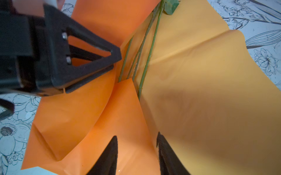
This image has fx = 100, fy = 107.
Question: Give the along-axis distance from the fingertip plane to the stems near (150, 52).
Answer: 16.9 cm

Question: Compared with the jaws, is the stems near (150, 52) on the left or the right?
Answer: Right

